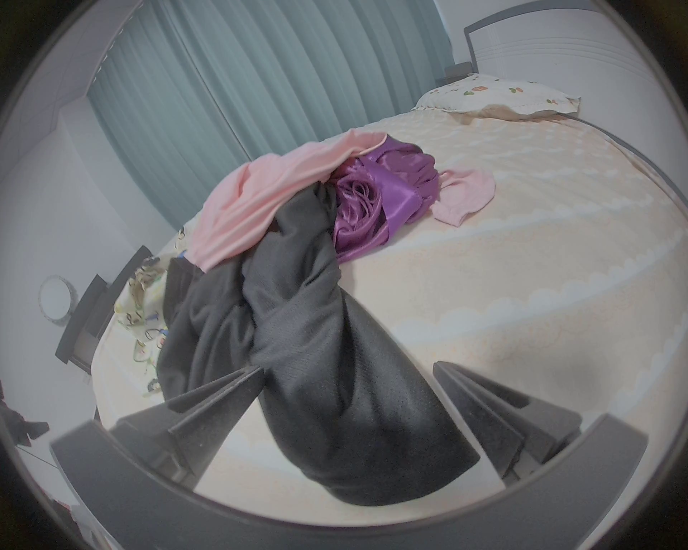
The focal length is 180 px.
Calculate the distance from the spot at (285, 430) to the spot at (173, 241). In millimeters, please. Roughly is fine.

approx 1209 mm

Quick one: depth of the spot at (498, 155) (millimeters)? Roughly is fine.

About 190 mm from the camera.

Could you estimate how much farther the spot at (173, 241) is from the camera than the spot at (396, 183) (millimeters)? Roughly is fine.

661 mm.

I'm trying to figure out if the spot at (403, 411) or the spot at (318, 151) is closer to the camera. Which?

The spot at (403, 411) is nearer.

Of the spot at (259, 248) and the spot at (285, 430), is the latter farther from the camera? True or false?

False

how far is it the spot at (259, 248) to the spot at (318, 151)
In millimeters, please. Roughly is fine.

That's roughly 106 mm.

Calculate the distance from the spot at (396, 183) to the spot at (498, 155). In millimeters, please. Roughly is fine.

My estimate is 209 mm.

